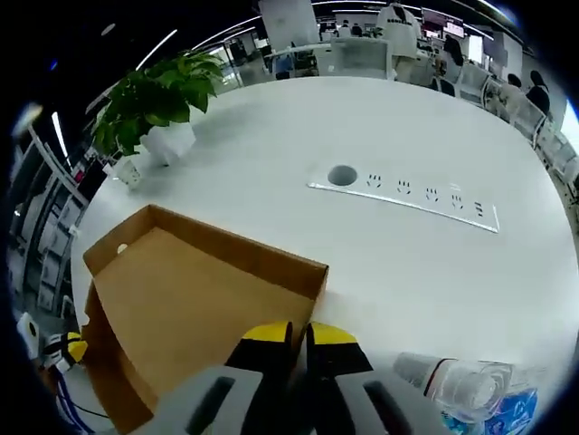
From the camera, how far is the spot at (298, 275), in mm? 158 millimetres
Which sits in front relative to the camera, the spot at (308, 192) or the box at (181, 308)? the box at (181, 308)
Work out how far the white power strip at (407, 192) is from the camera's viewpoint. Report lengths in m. 0.223 metres
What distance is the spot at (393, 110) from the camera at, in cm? 34.5 centimetres
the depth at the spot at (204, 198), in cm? 30.0 centimetres
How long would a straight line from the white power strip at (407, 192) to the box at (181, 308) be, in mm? 305 millimetres
